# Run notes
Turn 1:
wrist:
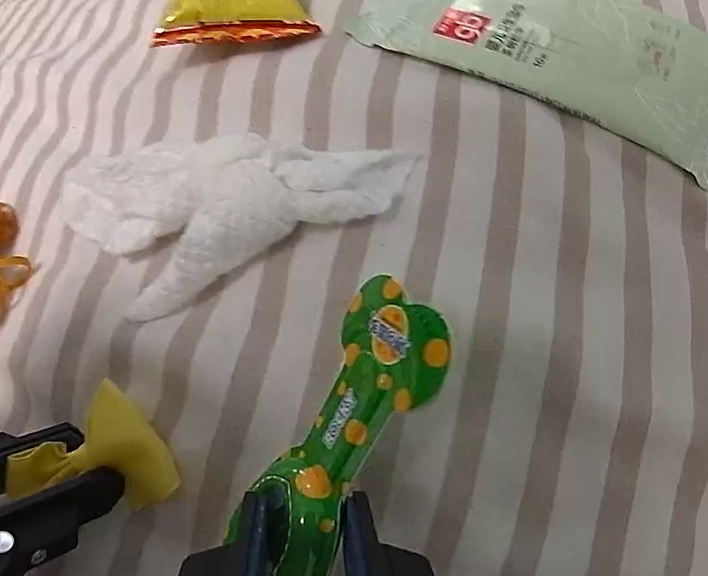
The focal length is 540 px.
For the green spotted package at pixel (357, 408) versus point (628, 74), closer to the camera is the green spotted package at pixel (357, 408).
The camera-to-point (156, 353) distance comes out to 15 centimeters.
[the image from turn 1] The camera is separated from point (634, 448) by 12 centimeters.
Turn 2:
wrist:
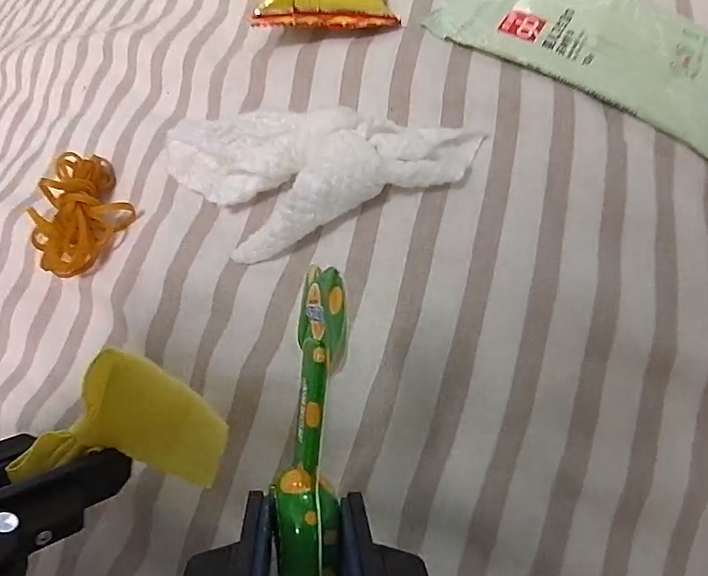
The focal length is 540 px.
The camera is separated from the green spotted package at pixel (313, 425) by 11 centimeters.
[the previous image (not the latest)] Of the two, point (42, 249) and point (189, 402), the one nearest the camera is point (189, 402).
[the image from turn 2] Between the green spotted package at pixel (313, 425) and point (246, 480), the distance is 7 centimeters.
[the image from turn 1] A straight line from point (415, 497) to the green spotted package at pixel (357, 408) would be 3 centimeters long.
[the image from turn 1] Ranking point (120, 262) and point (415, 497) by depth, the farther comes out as point (120, 262).
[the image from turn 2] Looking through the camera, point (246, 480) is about 17 centimeters away.
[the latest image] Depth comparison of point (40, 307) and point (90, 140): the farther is point (90, 140).
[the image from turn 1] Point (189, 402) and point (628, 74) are 18 centimeters apart.
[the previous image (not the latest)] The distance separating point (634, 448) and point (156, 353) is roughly 14 centimeters.
